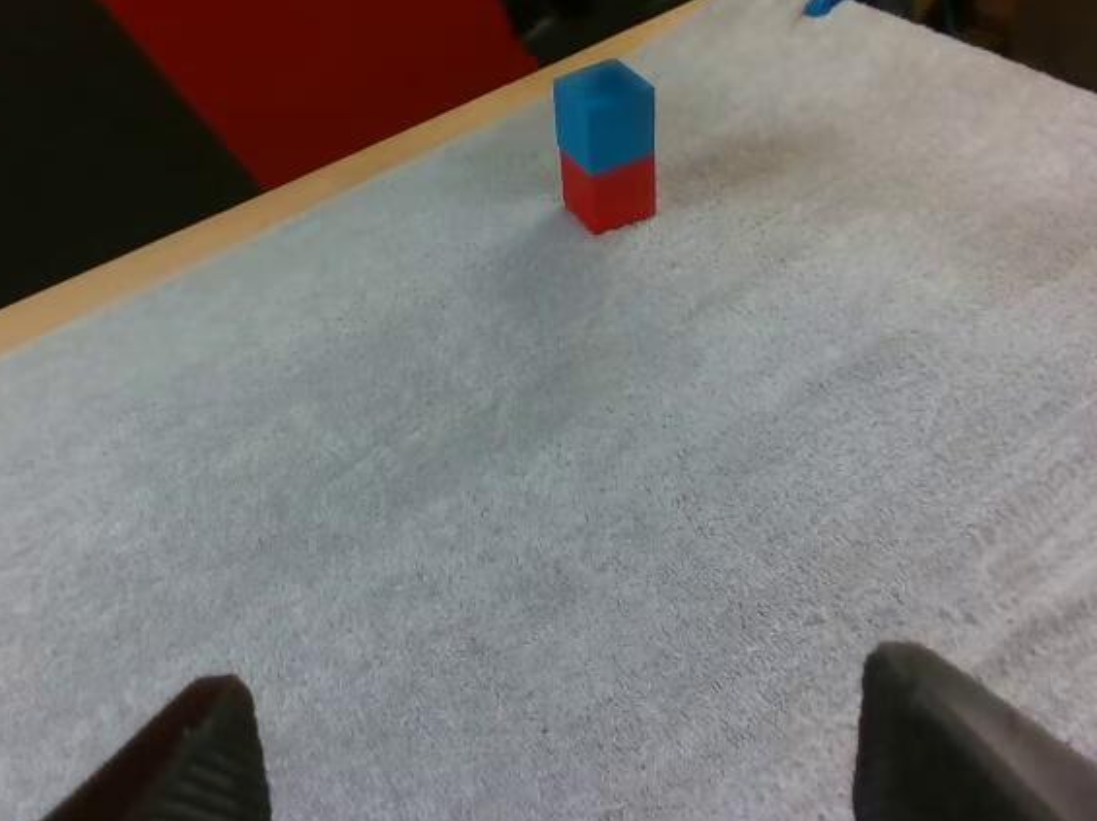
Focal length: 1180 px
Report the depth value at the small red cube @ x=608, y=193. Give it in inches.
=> Somewhere near 24.2 in.
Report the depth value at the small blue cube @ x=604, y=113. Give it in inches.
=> Somewhere near 23.0 in.
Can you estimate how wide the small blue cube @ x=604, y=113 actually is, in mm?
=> Around 50 mm, I'd say.
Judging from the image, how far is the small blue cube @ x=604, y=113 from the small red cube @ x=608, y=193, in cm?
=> roughly 4.6 cm
